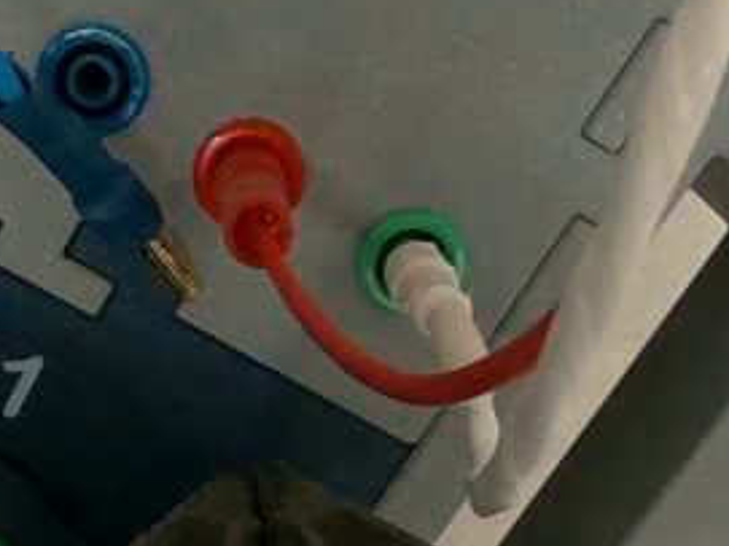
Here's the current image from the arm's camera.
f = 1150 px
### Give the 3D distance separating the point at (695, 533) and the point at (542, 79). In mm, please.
66 mm.

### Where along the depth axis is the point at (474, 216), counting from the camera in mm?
148 mm.

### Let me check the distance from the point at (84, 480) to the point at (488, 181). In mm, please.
66 mm.

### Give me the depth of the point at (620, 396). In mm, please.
178 mm.

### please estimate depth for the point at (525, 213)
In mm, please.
148 mm.

